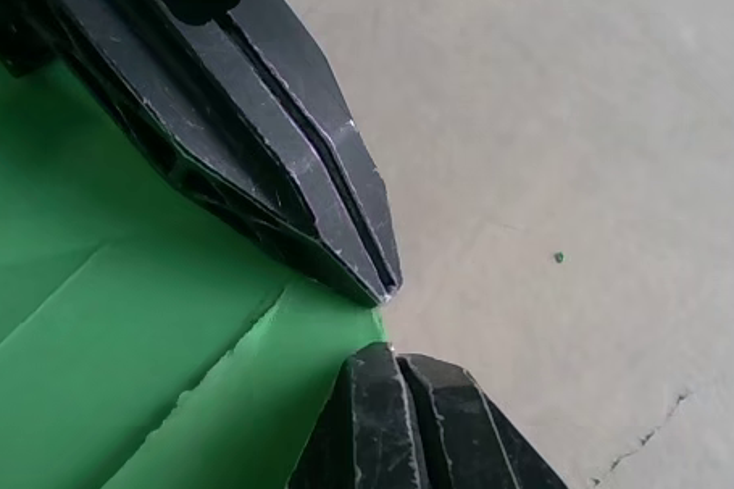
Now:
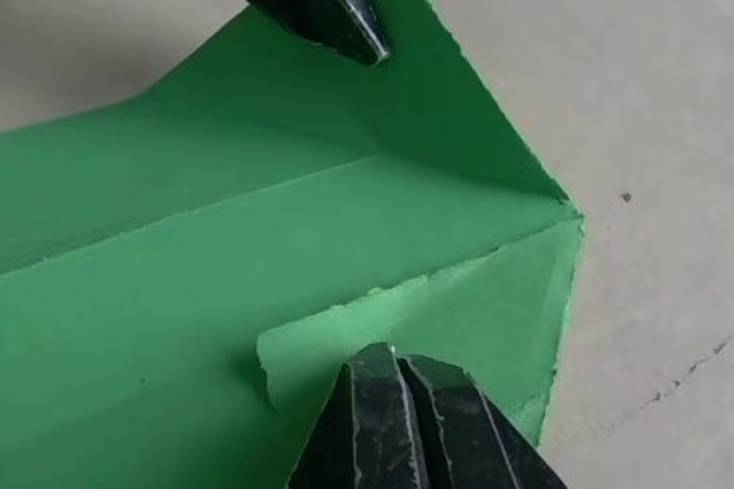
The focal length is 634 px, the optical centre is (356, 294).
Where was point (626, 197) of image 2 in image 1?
[558, 257]
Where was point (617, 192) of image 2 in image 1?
[548, 252]
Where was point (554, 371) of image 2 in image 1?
hidden
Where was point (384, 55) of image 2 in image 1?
moved
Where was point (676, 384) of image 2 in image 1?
[597, 481]
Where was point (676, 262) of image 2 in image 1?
[608, 336]
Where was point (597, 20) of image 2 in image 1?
[545, 48]
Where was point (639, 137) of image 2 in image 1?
[579, 189]
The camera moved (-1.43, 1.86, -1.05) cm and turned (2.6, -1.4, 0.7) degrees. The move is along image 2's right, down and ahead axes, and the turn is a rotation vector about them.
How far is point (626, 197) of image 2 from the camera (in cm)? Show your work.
Same point in image 1: (558, 257)
Lens distortion: small
Corrected for the turn = (558, 257) rotated by (-2.6, 1.4, -0.7) degrees = (575, 283)
Parallax in y = 283 - 197 = 86 px
Pixels from centre = 283 - 294 = -11 px
Depth = (focal length * move down - pixels from centre * move ahead) / parallax = (634 * 1.86 - (-11) * (-1.05)) / 86 = (1179.24 - 11.55) / 86 = 1167.69 / 86 = 13.6 cm
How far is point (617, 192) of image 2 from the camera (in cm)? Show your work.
Same point in image 1: (548, 252)
Lens distortion: small
Corrected for the turn = (548, 252) rotated by (-2.6, 1.4, -0.7) degrees = (564, 278)
Parallax in y = 278 - 192 = 86 px
Pixels from centre = 278 - 294 = -16 px
Depth = (focal length * move down - pixels from centre * move ahead) / parallax = (634 * 1.86 - (-16) * (-1.05)) / 86 = (1179.24 - 16.8) / 86 = 1162.44 / 86 = 13.5 cm
